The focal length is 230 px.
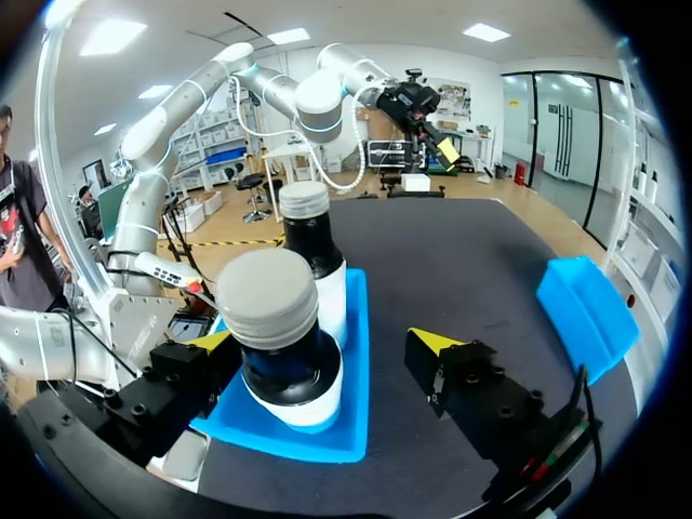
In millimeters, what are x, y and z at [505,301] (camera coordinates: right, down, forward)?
(291, 82, 301)

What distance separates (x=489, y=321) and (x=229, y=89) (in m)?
4.74

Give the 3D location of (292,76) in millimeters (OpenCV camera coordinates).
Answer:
(-763, -3294, 3274)

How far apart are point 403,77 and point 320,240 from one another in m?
4.61

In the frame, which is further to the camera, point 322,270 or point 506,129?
point 506,129

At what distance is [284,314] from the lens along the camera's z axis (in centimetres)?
7.8

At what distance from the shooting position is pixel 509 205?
7.798ft

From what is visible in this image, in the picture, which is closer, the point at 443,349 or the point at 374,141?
the point at 443,349

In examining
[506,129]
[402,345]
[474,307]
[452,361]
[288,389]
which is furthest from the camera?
[506,129]

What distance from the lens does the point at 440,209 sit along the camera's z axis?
601 millimetres

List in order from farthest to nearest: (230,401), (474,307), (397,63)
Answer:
(397,63) → (474,307) → (230,401)

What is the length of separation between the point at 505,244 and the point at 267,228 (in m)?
2.14

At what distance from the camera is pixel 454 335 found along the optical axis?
269 millimetres

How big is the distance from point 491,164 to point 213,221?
17.099ft

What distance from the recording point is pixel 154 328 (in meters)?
0.34

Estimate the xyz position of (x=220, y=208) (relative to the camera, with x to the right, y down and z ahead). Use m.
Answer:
(-1.643, -0.650, 2.990)

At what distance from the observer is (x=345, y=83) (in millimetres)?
380

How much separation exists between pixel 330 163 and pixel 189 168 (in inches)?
97.65

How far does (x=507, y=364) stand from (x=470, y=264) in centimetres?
22.4

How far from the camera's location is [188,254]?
1.17 meters

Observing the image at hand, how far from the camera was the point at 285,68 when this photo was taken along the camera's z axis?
3187mm

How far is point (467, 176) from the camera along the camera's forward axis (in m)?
3.42

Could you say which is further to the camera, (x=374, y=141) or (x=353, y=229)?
(x=374, y=141)
